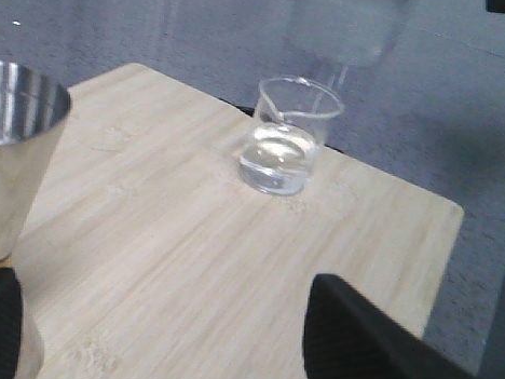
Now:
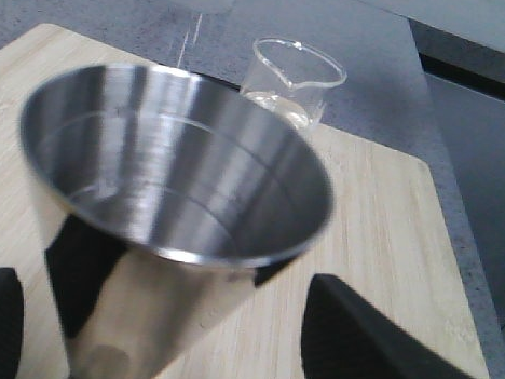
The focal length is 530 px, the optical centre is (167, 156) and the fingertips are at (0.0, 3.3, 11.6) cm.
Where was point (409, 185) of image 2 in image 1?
[426, 223]
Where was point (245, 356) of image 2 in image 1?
[167, 313]
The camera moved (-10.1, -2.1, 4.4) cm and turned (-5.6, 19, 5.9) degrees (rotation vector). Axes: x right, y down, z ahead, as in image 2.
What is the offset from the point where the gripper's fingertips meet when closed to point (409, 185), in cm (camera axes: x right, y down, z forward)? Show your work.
Same point in image 1: (426, 223)
Lens distortion: small
Without the rotation = (426, 223) rotated by (5.6, -19, -5.9) degrees = (234, 151)
Shift in x = 234 - 409 = -175 px
Pixels from centre = 234 - 167 = 67 px
Depth = (focal length * move right - pixels from centre * move ahead) / shift = (530 * (-10.1) - 67 * 4.4) / (-175) = (-5353 - 294.8) / (-175) = -5647.8 / (-175) = 32.3 cm
Right of the camera ≈ 14.5 cm
Down from the camera ≈ 1.7 cm
Offset = (right, down, depth) - fingertips = (14.5, 1.7, 32.3) - (0.0, 3.3, 11.6) = (14.5, -1.6, 20.7) cm
Is that point where the fingertips would close? no
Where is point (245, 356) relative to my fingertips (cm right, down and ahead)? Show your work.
Same point in image 1: (167, 313)
Lens distortion: small
Without the rotation = (167, 313) rotated by (5.6, -19, -5.9) degrees = (1, 273)
Shift in x = 1 - 245 = -244 px
Pixels from centre = 1 - 167 = -166 px
Depth = (focal length * move right - pixels from centre * move ahead) / shift = (530 * (-10.1) - (-166) * 4.4) / (-244) = (-5353 - (-730.4)) / (-244) = -4622.6 / (-244) = 18.9 cm
Right of the camera = (x - centre x) * depth / focal length = (245 - 167) * 18.9 / 530 = 2.8 cm
Down from the camera = (y - centre y) * depth / focal length = (356 - 156) * 18.9 / 530 = 7.1 cm
Offset = (right, down, depth) - fingertips = (2.8, 7.1, 18.9) - (0.0, 3.3, 11.6) = (2.8, 3.8, 7.3) cm
Is that point where the fingertips would close? no
